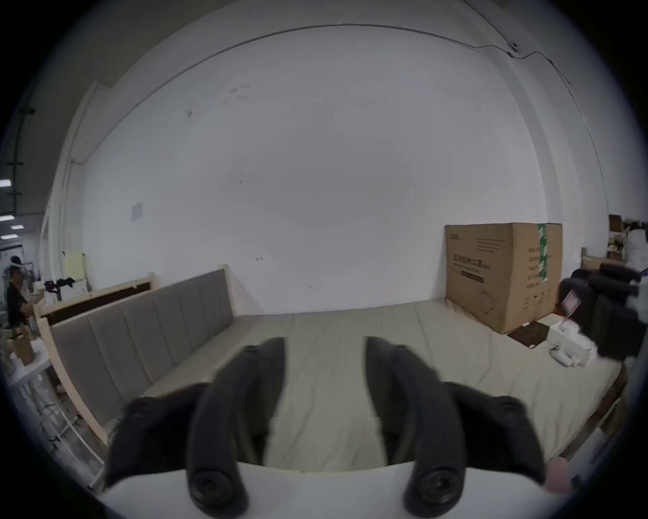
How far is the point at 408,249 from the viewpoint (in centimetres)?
115.2

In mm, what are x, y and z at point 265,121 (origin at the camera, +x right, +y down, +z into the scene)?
(-419, -989, 1100)

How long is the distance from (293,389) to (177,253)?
138.6cm

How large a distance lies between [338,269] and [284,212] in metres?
0.49

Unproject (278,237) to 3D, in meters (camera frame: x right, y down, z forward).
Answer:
(-0.289, -0.149, 1.196)

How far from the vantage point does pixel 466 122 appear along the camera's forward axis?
95.4cm

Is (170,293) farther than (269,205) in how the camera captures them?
No

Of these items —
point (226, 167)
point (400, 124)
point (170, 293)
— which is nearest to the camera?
point (170, 293)

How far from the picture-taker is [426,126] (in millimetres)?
1013

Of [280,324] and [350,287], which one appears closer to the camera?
[280,324]

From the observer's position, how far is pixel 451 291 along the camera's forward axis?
1082 mm

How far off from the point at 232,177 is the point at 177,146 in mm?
762

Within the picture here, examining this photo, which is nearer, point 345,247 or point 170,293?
point 170,293

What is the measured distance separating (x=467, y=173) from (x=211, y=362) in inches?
74.54

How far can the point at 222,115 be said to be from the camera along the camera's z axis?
1.10 metres

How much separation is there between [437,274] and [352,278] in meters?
0.59

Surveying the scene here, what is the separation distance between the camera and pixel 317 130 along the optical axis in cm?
108.9

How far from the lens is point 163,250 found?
1262 mm

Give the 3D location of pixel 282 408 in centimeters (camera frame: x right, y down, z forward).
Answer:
(-12.0, 43.2, 44.4)

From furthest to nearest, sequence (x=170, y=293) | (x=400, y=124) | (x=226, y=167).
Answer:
1. (x=226, y=167)
2. (x=400, y=124)
3. (x=170, y=293)

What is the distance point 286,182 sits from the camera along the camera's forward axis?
1.15 meters

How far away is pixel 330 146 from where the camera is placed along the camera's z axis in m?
1.10

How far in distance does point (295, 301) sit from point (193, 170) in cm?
127.8
